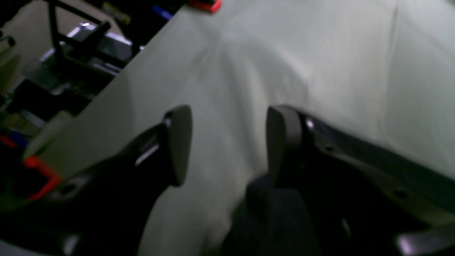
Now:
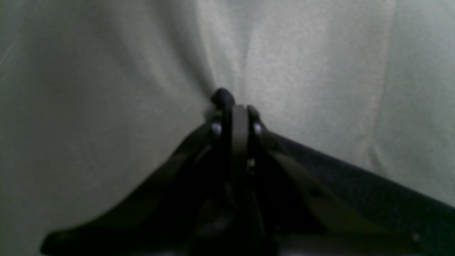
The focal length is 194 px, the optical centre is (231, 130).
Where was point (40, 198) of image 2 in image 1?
[212, 146]
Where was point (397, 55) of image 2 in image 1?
[393, 90]
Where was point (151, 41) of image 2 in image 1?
[261, 82]
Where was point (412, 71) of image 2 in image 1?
[403, 98]
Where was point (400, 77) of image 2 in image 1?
[395, 100]
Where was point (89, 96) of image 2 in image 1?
[233, 104]
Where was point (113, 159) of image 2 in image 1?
[247, 131]
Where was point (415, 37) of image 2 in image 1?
[402, 81]
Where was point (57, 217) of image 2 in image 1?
[221, 155]
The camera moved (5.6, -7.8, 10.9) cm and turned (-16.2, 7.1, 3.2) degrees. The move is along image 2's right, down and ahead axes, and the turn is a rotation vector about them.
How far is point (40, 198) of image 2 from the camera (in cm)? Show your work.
Same point in image 1: (212, 146)
Lens distortion: small
Without the rotation = (212, 146) rotated by (16.2, -7.1, -3.2) degrees = (186, 92)
Shift in x = 186 - 40 = 146 px
Pixels from centre = 186 - 231 = -45 px
Depth = (focal length * move right - pixels from centre * move ahead) / shift = (194 * 5.6 - (-45) * 10.9) / 146 = (1086.4 - (-490.5)) / 146 = 1576.9 / 146 = 10.8 cm
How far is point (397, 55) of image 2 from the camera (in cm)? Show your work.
Same point in image 1: (393, 90)
Lens distortion: small
Without the rotation = (393, 90) rotated by (16.2, -7.1, -3.2) degrees = (366, 26)
Shift in x = 366 - 397 = -31 px
Pixels from centre = 366 - 231 = 135 px
Depth = (focal length * move right - pixels from centre * move ahead) / shift = (194 * 5.6 - 135 * 10.9) / (-31) = (1086.4 - 1471.5) / (-31) = -385.1 / (-31) = 12.4 cm
